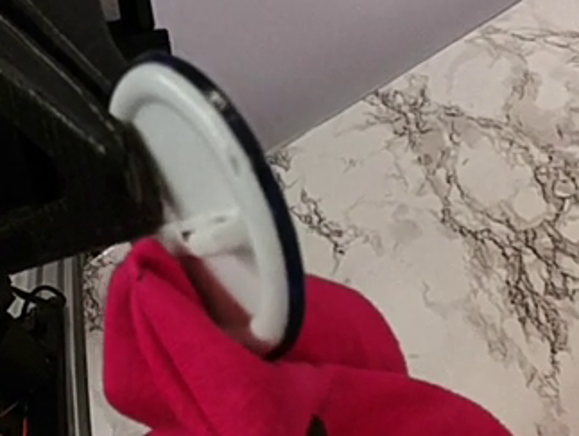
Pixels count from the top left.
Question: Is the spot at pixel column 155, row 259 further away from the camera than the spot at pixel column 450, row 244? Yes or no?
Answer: no

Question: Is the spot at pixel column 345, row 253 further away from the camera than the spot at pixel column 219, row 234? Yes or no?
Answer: yes

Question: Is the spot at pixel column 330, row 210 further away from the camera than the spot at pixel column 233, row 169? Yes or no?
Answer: yes

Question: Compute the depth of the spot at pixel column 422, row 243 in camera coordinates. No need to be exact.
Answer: 434 mm

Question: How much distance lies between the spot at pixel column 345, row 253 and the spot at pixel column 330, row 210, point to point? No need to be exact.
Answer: 55 mm

